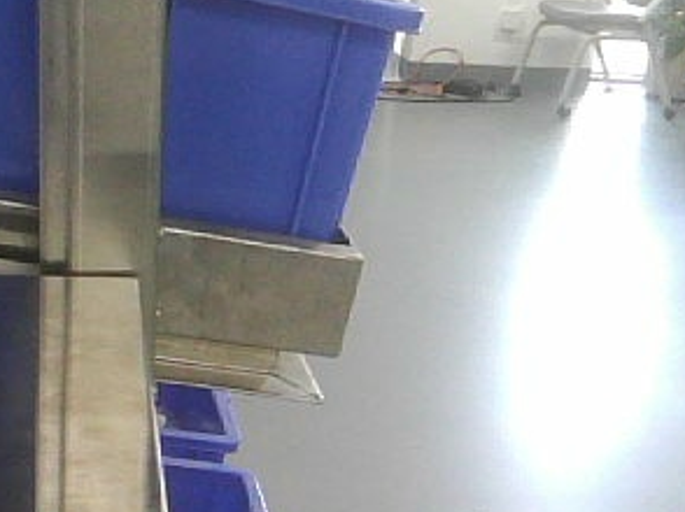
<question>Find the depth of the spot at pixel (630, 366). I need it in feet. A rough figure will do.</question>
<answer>7 ft</answer>
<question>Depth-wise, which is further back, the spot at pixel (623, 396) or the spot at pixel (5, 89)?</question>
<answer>the spot at pixel (623, 396)</answer>
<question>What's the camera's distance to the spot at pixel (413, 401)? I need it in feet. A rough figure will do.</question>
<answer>7 ft</answer>
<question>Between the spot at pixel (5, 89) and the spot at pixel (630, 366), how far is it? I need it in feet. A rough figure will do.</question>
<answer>6 ft</answer>
